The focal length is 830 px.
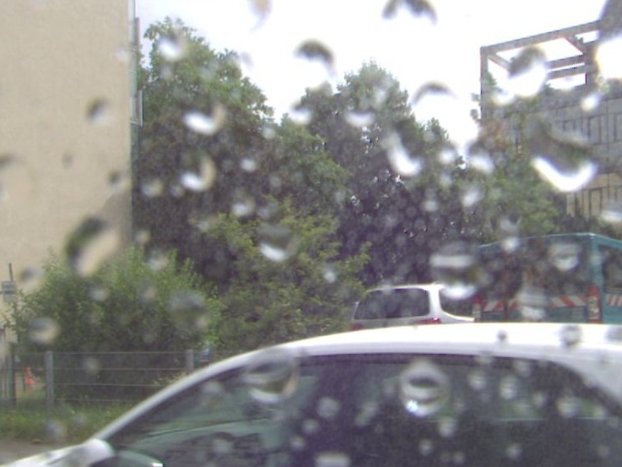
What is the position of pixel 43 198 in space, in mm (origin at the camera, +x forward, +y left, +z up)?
(28265, 8897, 1089)

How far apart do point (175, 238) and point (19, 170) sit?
571 cm

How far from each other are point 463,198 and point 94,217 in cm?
1696

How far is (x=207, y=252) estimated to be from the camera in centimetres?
3176

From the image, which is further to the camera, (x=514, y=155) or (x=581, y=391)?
(x=514, y=155)

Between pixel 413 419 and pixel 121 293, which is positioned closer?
pixel 413 419

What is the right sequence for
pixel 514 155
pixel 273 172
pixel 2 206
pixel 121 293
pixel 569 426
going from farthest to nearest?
pixel 273 172, pixel 2 206, pixel 121 293, pixel 514 155, pixel 569 426

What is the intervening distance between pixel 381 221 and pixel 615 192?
1334 cm

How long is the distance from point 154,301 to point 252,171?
17404mm

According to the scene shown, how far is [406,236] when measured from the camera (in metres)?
40.9

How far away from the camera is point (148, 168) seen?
102ft

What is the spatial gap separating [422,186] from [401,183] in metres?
4.27

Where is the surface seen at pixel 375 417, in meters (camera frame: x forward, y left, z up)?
(2.60, -0.21, -0.56)

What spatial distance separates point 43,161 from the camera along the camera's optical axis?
2842cm

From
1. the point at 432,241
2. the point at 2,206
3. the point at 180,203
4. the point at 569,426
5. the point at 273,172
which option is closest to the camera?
the point at 569,426

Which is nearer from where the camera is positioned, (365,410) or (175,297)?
(365,410)

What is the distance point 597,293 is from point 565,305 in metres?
0.51

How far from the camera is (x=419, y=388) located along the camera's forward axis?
2.65 meters

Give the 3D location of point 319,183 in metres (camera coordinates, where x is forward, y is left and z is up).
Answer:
(41.07, -0.47, 2.26)

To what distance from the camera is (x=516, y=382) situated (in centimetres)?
237

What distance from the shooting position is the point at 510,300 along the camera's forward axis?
1198cm

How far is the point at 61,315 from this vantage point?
13.4 metres

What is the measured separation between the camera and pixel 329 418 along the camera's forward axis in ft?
8.43
